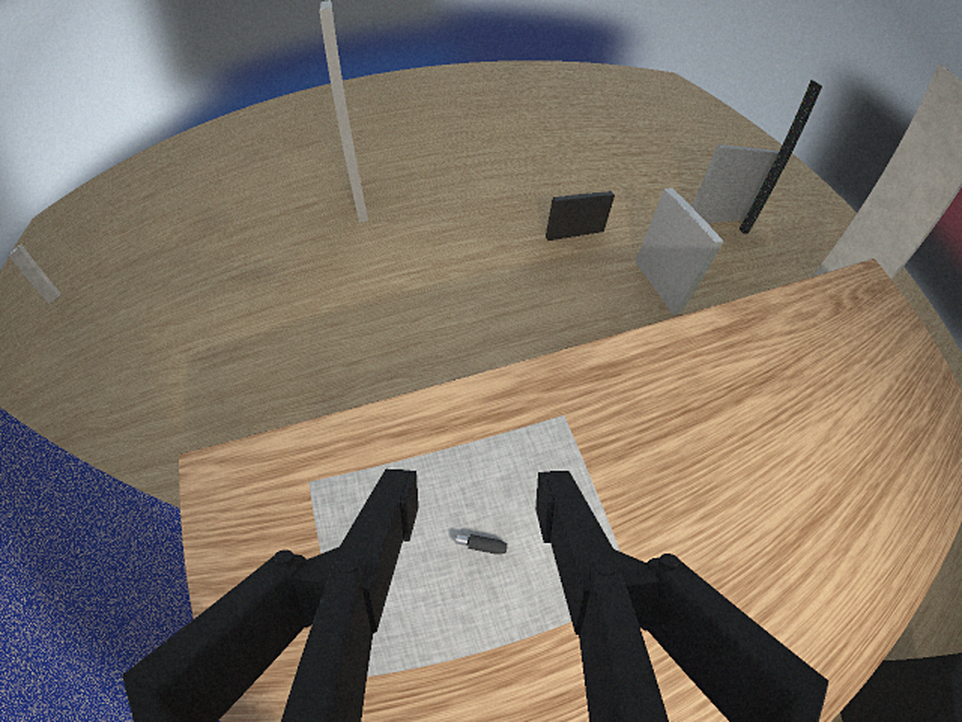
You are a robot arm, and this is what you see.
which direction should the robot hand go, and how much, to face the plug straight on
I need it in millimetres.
right by 3 millimetres / down by 167 millimetres
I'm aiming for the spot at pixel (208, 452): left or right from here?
left
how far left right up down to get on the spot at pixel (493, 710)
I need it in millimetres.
right by 14 millimetres / down by 304 millimetres
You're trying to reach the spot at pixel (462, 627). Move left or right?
left
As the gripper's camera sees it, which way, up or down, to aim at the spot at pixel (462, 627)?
down
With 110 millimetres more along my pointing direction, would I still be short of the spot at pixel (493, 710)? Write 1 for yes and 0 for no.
0
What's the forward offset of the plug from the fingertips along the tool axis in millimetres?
194 millimetres
